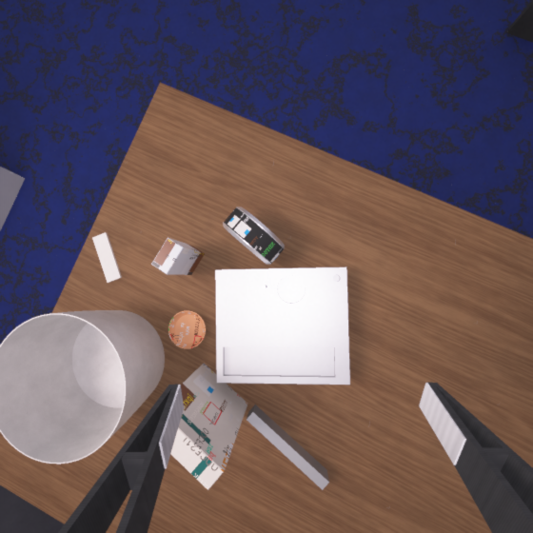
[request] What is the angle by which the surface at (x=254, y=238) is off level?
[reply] 15°.
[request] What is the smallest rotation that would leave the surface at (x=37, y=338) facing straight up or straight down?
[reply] 86°.
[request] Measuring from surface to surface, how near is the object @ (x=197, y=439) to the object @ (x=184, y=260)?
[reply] 133 mm.
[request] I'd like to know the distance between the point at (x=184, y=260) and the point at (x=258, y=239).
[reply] 105 mm.
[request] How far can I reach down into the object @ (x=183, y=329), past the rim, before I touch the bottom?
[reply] 8 mm.
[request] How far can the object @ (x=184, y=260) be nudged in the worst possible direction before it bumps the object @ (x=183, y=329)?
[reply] 53 mm.
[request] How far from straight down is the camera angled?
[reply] 6°.
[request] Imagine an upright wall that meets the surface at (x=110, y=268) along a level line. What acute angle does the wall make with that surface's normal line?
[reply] 0°.
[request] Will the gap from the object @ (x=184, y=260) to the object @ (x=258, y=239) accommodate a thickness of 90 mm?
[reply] No.
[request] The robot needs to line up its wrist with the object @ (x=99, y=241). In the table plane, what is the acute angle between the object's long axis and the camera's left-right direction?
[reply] 70°.
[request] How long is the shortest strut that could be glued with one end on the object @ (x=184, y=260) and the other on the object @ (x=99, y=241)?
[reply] 93 mm.
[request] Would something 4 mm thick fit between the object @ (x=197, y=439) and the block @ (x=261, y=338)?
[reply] Yes.
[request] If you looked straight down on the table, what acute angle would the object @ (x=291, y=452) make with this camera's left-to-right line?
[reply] 41°.
